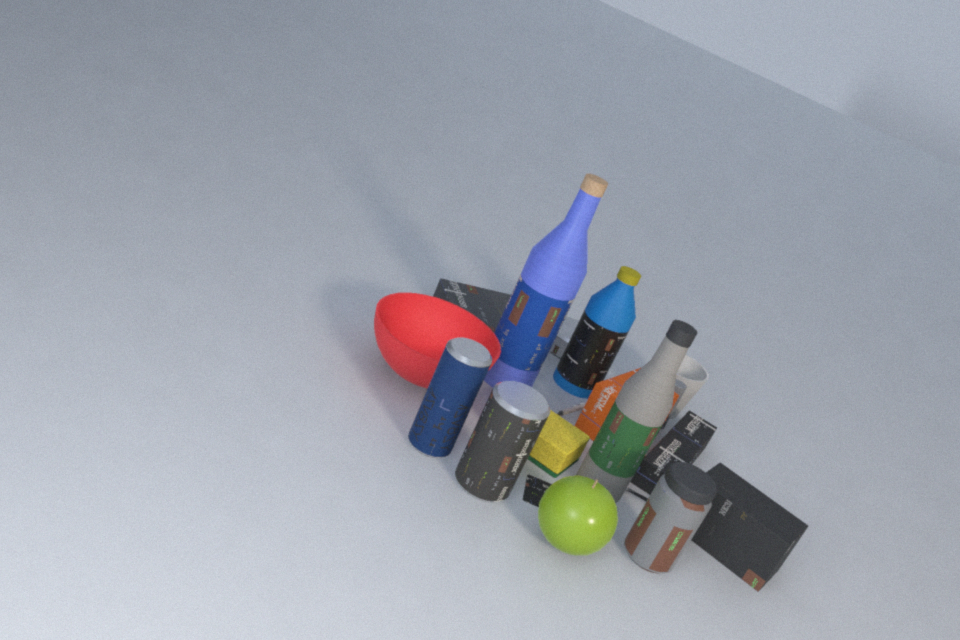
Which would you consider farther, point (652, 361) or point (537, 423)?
point (652, 361)

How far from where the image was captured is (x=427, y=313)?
1295mm

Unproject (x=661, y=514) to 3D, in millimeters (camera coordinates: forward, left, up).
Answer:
(1034, -191, -205)

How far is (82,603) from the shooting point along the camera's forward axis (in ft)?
2.483

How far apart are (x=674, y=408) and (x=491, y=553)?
44.9cm

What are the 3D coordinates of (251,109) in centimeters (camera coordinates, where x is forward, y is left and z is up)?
(184.9, 43.1, 39.7)

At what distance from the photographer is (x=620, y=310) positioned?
1.296m

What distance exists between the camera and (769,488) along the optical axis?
133.1cm

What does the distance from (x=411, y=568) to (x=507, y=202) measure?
44.14 inches

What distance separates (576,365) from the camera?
133.3cm

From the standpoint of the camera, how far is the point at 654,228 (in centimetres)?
216.1

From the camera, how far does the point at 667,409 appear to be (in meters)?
1.099

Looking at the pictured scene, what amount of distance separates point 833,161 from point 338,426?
10.493 ft

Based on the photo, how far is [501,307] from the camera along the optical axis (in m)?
1.422

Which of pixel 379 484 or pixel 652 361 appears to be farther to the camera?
pixel 652 361

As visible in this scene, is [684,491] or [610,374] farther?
[610,374]

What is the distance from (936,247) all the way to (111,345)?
279.1 cm
